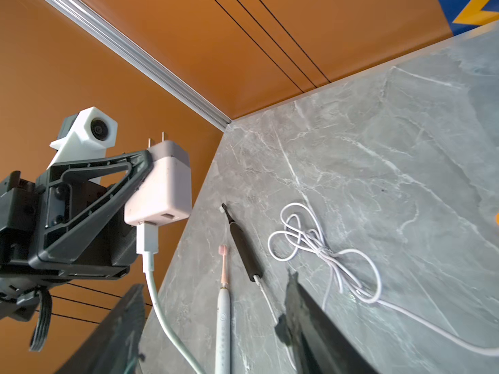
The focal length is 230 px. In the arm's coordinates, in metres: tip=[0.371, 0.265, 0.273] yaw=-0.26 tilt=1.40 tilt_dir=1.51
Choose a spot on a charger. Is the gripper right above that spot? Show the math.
Charger: pixel (169, 184)
Going straight down, the gripper lands: below the picture
Gap right in the picture ≈ -0.019 m
Gap up in the picture ≈ 0.058 m
Picture right, in the arm's axes = (cos(yaw), sin(yaw)) = (cos(-0.26), sin(-0.26)) = (0.966, -0.257)
Picture up, in the arm's axes = (-sin(yaw), cos(yaw)) = (0.257, 0.966)
Move = gap right × picture right + gap up × picture up = -0.019 × (0.966, -0.257) + 0.058 × (0.257, 0.966) = (-0.003, 0.061) m
Target = tip + move = (0.371, 0.265) + (-0.003, 0.061) = (0.368, 0.326) m
Length of the move = √((-0.003)² + 0.061²) = 0.061 m
Lined up (within 0.02 m)? 0.061 ≥ 0.02, so no
